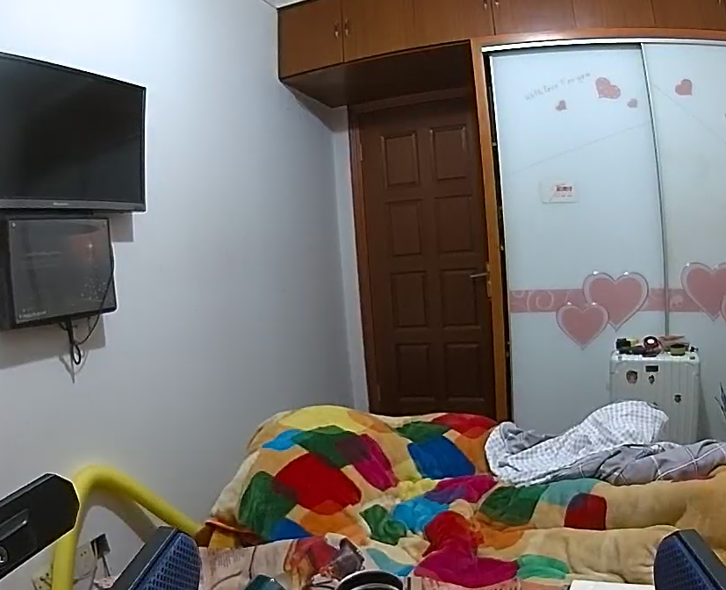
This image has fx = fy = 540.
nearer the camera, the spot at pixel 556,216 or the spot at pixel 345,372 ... The spot at pixel 556,216.
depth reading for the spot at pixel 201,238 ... 7.0 feet.
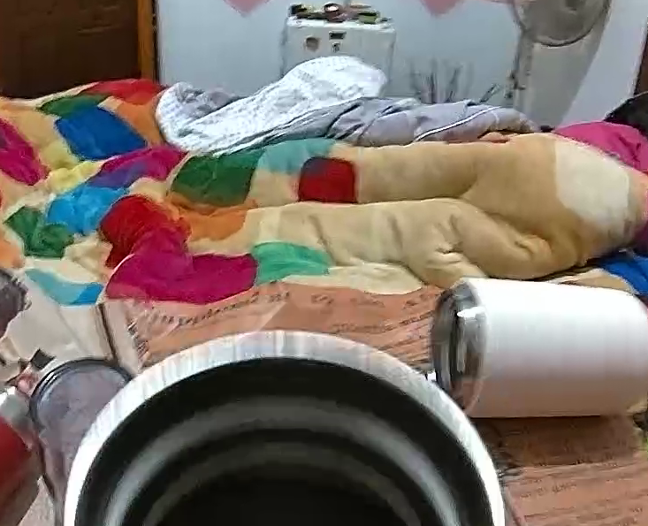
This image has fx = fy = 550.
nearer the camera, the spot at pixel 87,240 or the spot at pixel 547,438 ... The spot at pixel 547,438.
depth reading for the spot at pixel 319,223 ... 2.2 feet.
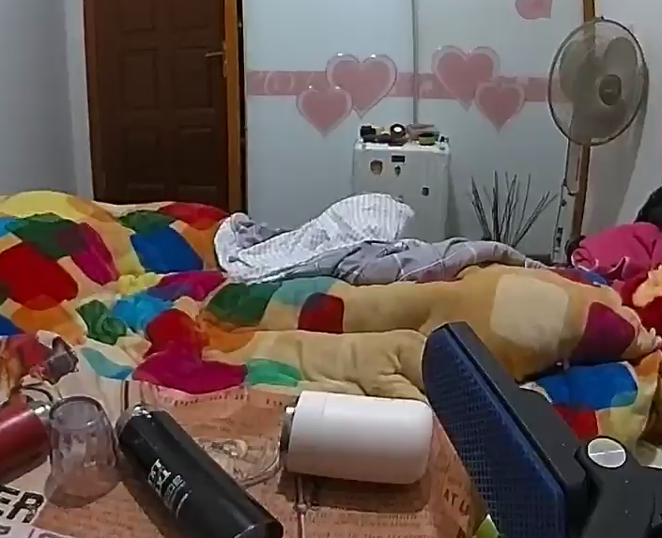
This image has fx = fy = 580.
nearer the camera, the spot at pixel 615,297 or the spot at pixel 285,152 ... The spot at pixel 615,297.
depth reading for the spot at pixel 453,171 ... 7.9 feet.
